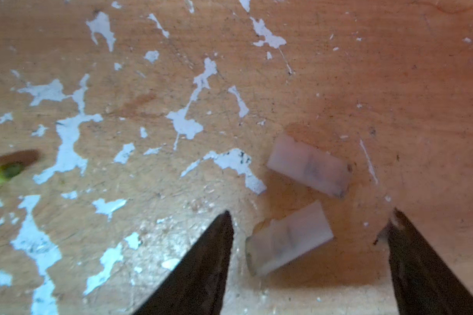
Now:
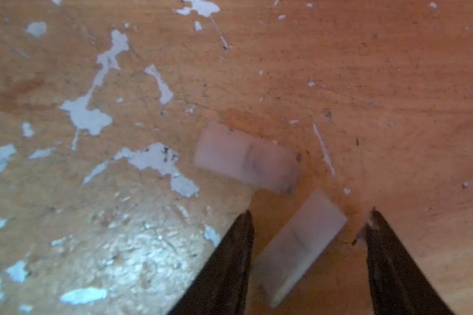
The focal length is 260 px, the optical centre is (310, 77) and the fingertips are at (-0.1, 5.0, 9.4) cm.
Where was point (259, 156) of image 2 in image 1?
[318, 164]
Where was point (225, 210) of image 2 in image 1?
[286, 206]
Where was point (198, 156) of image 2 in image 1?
[270, 161]
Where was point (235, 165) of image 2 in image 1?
[299, 170]
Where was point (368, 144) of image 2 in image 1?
[407, 159]
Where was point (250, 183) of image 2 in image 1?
[310, 186]
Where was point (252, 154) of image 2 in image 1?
[312, 162]
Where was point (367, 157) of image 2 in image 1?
[406, 171]
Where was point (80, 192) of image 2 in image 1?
[178, 183]
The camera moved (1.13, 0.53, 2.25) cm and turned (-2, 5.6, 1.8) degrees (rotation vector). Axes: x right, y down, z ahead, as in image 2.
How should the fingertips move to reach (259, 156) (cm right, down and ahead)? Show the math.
In image 1: (318, 164)
Lens distortion: small
Without the rotation = (318, 164) rotated by (2, -5.6, -1.8) degrees = (295, 154)
Shift in x = 295 - 259 = 36 px
Pixels from centre = 295 - 310 = -15 px
Depth = (focal length · move right - pixels from centre · move ahead) / shift = (260 · 1.13 - (-15) · 2.25) / 36 = (293.8 - (-33.75)) / 36 = 327.55 / 36 = 9.1 cm
Right of the camera ≈ -1.8 cm
Down from the camera ≈ 2.6 cm
From the fingertips = (right, down, depth) - fingertips = (-1.8, 2.6, 9.1) - (-0.1, 5.0, 9.4) = (-1.7, -2.4, -0.3) cm
If I closed now, would that point be between the fingertips? no
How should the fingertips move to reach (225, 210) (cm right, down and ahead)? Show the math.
In image 1: (286, 206)
Lens distortion: small
Without the rotation = (286, 206) rotated by (2, -5.6, -1.8) degrees = (265, 198)
Shift in x = 265 - 225 = 40 px
Pixels from centre = 265 - 310 = -45 px
Depth = (focal length · move right - pixels from centre · move ahead) / shift = (260 · 1.13 - (-45) · 2.25) / 40 = (293.8 - (-101.25)) / 40 = 395.05 / 40 = 9.9 cm
Right of the camera ≈ -3.2 cm
Down from the camera ≈ 4.8 cm
From the fingertips = (right, down, depth) - fingertips = (-3.2, 4.8, 9.9) - (-0.1, 5.0, 9.4) = (-3.1, -0.2, 0.5) cm
If I closed now, would that point be between the fingertips? maybe
